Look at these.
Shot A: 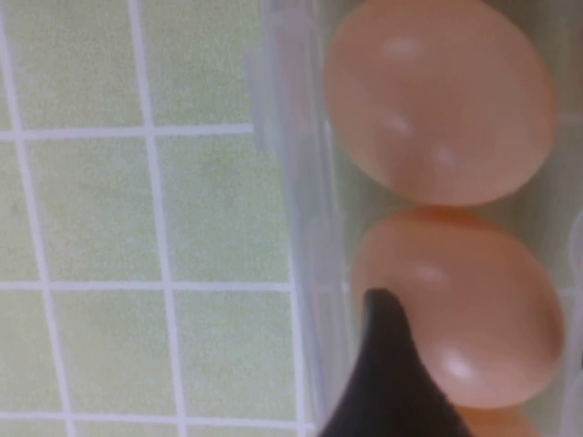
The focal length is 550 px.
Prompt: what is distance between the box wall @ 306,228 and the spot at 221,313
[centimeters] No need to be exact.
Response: Straight line: 4 cm.

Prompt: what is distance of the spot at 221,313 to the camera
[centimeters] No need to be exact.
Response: Close to 18 cm.

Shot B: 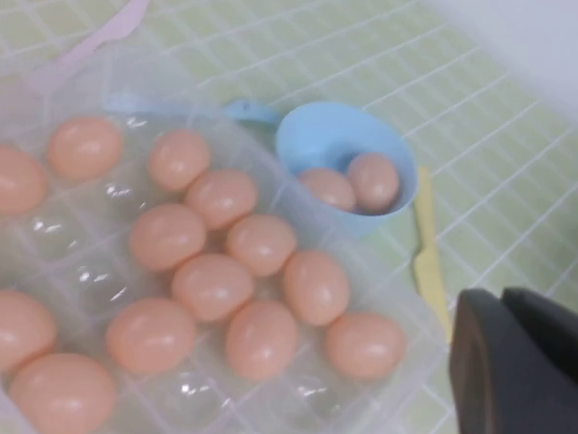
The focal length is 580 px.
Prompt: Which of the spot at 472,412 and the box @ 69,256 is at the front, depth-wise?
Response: The spot at 472,412 is nearer the lens.

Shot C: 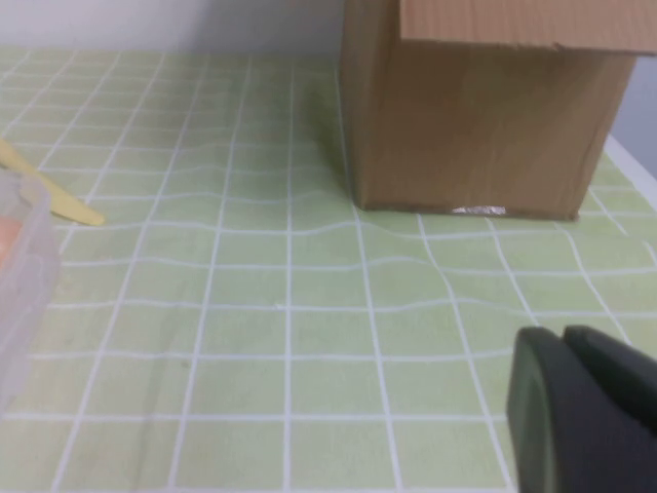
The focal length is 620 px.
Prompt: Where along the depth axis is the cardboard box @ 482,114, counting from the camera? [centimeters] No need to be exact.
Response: The depth is 40 cm.

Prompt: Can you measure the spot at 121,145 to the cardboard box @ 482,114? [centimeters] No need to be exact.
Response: They're about 29 cm apart.

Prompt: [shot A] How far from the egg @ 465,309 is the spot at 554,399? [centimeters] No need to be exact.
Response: I get 7 cm.

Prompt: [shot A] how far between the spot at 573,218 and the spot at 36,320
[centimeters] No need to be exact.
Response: approx 17 cm

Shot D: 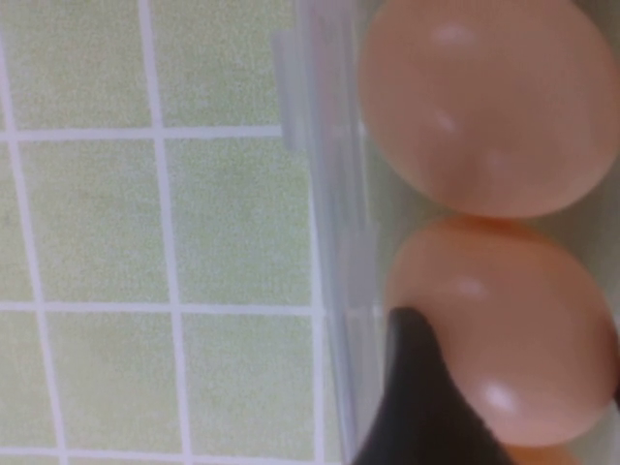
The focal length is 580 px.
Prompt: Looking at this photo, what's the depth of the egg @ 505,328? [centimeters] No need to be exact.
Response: Estimated at 11 cm.

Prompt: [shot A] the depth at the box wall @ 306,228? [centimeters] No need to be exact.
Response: It's 16 cm away.

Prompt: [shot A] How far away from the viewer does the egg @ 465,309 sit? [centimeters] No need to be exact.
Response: That's 12 cm.

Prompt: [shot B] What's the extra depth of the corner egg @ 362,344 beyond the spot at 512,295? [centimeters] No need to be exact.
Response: 27 cm, approximately.

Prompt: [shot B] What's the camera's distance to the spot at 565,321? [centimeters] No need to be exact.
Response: 10 cm.

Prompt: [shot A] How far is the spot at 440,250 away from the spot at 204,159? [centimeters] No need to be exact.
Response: Just about 7 cm.

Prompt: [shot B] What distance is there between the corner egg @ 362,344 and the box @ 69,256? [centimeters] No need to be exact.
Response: It's about 20 cm.

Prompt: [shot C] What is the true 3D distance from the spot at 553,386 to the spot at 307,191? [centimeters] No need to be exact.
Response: My estimate is 38 cm.

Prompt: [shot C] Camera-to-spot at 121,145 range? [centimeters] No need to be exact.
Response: It's roughly 52 cm from the lens.

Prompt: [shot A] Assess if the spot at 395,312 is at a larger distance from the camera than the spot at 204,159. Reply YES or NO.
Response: NO

